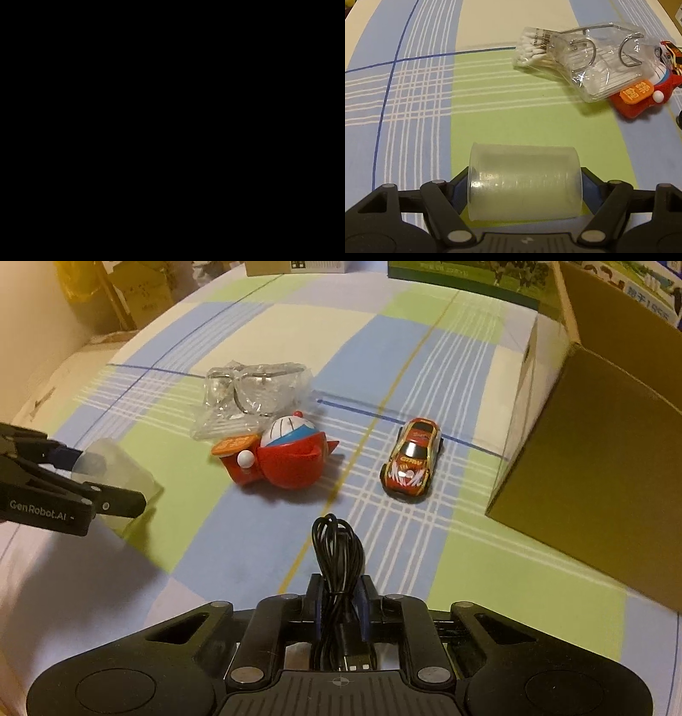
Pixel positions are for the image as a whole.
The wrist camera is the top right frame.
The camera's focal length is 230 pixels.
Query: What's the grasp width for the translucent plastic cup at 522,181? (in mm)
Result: 67
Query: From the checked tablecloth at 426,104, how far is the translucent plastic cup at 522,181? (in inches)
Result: 4.8
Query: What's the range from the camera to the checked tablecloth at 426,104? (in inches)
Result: 7.7
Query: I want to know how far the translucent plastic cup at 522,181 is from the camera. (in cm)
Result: 12.7
